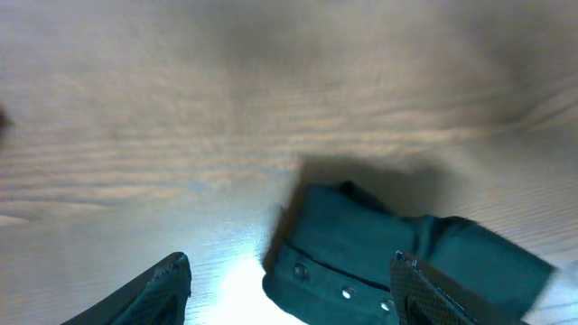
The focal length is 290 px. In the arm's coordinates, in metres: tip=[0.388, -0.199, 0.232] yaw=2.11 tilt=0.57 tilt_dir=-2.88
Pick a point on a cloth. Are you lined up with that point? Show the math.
Cloth: pixel (326, 281)
Going straight down, the gripper lands at: (252, 210)
Gap right in the image ≈ 0.065 m
Gap up in the image ≈ -0.057 m
Image right, in the arm's axes = (cos(yaw), sin(yaw)) = (cos(2.11), sin(2.11)) = (-0.513, 0.858)
Image up, in the arm's axes = (-sin(yaw), cos(yaw)) = (-0.858, -0.513)
Move = gap right × image right + gap up × image up = 0.065 × (-0.513, 0.858) + (-0.057) × (-0.858, -0.513) = (0.016, 0.085) m
Target = tip + move = (0.388, -0.199) + (0.016, 0.085) = (0.404, -0.114) m
Distance to move = √(0.016² + 0.085²) = 0.086 m
Lined up (within 0.02 m)? 0.086 ≥ 0.02, so no
